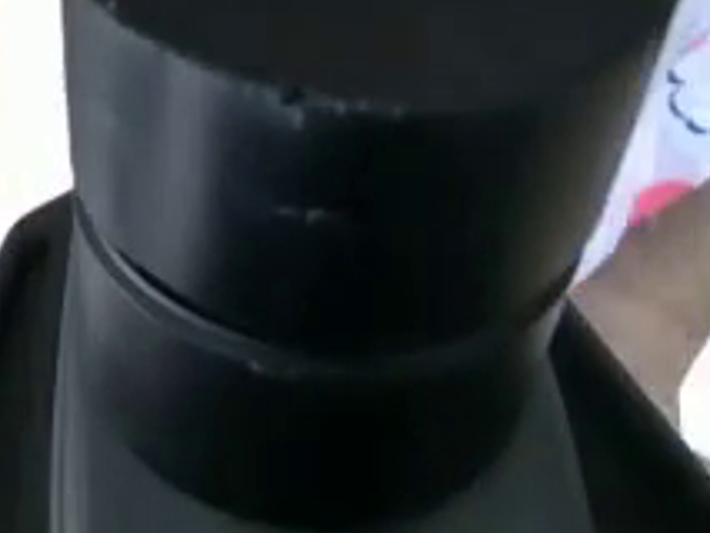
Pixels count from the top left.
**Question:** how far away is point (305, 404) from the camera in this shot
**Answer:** About 6.6 centimeters from the camera.

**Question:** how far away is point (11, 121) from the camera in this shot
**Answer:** About 33.6 centimeters from the camera.

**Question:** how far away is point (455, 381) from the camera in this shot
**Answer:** About 6.8 centimeters from the camera.

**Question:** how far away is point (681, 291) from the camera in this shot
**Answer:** About 38.8 centimeters from the camera.

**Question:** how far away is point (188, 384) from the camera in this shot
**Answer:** About 6.6 centimeters from the camera.

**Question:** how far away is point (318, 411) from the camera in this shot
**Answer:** About 6.6 centimeters from the camera.

